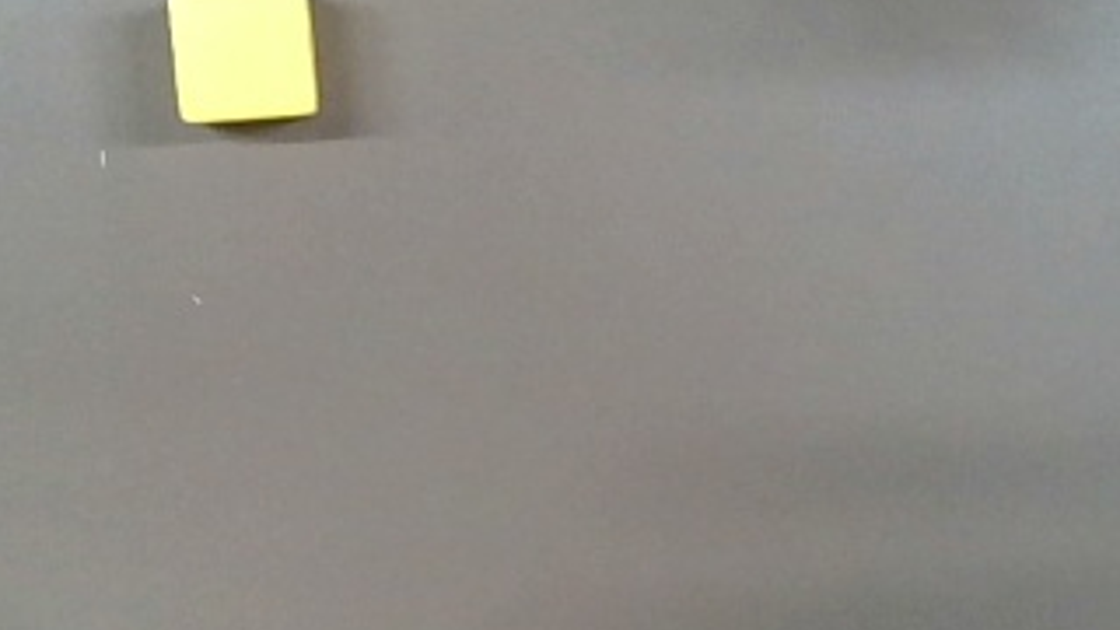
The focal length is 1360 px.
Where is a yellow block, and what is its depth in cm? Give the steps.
Position in the image: (243, 57)
Edge pixels: (176, 56), (312, 43)
Size in pixels = sqrt((312 - 176)^2 + (56 - 43)^2) = 137 px
True size: about 4.9 cm
Depth = focal length * true size / size in pixels = 1360 * 4.9 / 137 = 48.6 cm
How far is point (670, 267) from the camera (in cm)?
56.3
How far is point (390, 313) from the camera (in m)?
0.56
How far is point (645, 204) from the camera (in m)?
0.56
